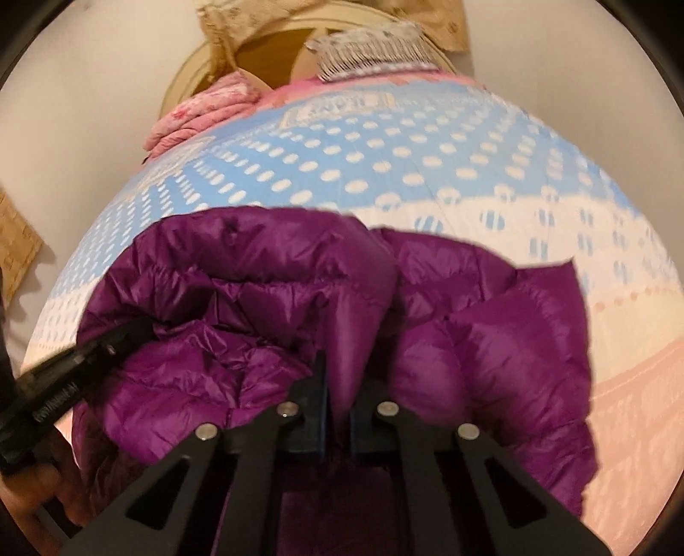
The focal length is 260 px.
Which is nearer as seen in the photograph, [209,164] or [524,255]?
[524,255]

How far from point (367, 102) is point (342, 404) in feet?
2.367

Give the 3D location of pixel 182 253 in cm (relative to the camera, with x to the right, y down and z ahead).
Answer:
(-10.9, -2.8, 16.5)

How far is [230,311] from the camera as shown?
0.167 metres

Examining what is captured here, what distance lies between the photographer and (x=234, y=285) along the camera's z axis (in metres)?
0.165

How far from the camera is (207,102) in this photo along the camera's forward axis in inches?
32.92

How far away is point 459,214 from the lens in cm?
24.8

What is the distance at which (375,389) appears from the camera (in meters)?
0.088

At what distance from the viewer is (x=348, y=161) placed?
1.179 ft

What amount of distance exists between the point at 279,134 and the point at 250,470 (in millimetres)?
626

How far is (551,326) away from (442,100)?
0.662m

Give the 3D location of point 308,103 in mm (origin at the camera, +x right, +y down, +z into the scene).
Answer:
(-86, -611, 686)

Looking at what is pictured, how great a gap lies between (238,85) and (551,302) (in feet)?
4.486

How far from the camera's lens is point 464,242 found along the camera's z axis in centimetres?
17.3

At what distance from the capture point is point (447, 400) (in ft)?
0.378

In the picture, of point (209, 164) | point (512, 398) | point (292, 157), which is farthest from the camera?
point (209, 164)

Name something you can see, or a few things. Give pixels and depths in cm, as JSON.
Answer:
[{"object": "blanket", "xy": [384, 162], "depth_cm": 33.7}]

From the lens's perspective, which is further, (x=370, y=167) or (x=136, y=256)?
(x=370, y=167)
